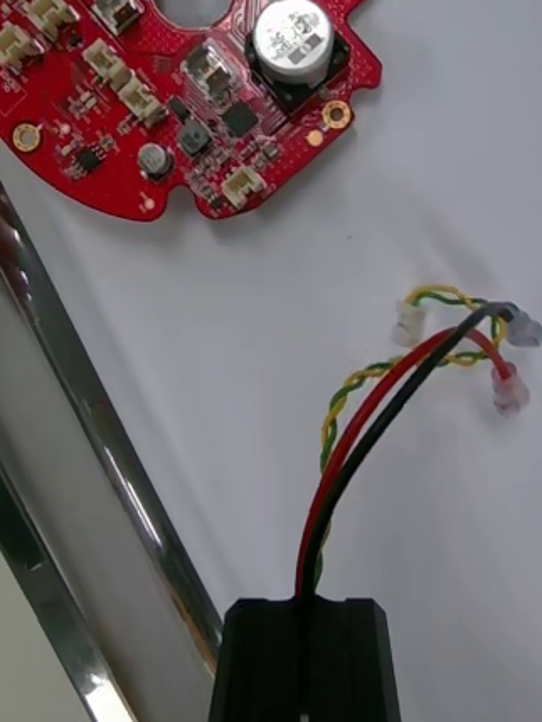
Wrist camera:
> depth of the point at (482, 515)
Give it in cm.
It's 16.4 cm away.
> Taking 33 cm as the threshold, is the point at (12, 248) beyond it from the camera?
Nope.
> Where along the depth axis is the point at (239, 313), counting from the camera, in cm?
Somewhere near 16.3 cm.
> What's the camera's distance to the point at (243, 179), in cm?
I'd say 14.0 cm.
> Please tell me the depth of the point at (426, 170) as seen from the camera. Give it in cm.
The depth is 14.6 cm.
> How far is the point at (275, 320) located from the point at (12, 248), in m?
That's roughly 0.067 m.
